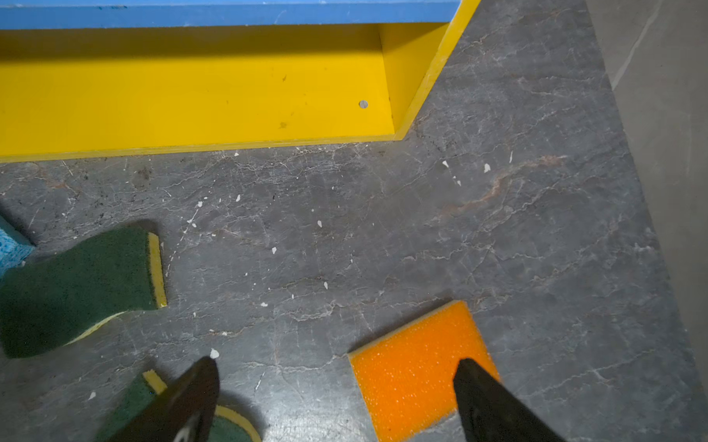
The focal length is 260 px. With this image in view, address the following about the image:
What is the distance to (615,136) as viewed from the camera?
33.0cm

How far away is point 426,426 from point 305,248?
17.4cm

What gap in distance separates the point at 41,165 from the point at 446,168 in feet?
1.338

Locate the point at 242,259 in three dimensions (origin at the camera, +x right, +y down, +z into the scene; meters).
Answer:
(-0.107, 0.034, 0.244)

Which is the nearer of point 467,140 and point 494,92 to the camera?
point 467,140

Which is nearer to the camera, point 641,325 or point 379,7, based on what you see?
point 379,7

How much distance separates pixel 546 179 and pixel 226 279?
1.164ft

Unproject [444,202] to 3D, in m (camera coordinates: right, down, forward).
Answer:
(0.095, -0.018, 0.284)

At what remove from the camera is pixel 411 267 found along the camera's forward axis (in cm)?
26.4

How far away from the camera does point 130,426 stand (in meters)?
0.061

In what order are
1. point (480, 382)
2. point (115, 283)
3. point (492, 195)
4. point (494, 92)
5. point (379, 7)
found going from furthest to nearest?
point (494, 92)
point (492, 195)
point (115, 283)
point (379, 7)
point (480, 382)

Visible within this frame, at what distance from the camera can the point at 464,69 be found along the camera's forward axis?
327 millimetres

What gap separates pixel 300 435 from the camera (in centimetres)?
22.0

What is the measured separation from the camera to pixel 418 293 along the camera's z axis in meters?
0.260

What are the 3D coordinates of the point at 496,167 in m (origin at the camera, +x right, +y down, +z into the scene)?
(0.158, -0.055, 0.301)

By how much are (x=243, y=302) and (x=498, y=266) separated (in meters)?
0.253

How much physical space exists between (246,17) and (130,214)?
20.7cm

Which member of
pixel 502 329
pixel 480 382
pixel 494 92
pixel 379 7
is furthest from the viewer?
pixel 494 92

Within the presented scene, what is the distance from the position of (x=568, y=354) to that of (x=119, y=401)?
404 mm

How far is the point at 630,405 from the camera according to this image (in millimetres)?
260

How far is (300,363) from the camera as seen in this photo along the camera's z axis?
0.760 ft

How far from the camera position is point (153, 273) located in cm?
21.9

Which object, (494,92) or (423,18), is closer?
(423,18)
